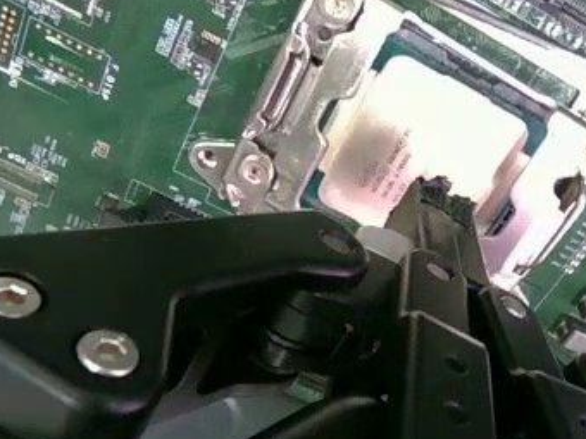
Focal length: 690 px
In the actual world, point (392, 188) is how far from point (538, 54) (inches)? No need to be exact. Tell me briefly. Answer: The Euclidean distance from point (392, 188) to point (538, 54) measures 2 inches.
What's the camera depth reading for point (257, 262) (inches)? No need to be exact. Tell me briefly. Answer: Along the camera's viewing axis, point (257, 262) is 4 inches out.
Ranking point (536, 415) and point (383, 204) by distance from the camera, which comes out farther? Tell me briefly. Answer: Comparing how far point (536, 415) and point (383, 204) are from the camera, the farther is point (383, 204).
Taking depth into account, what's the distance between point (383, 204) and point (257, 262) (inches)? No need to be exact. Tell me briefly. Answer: The 3D distance between point (383, 204) and point (257, 262) comes to 3 inches.
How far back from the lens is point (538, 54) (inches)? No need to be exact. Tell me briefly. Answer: Along the camera's viewing axis, point (538, 54) is 6 inches out.
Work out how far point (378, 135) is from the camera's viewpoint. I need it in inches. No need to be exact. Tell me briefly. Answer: The camera is separated from point (378, 135) by 6 inches.
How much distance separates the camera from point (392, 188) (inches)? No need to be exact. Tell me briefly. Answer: Point (392, 188) appears at a camera distance of 7 inches.
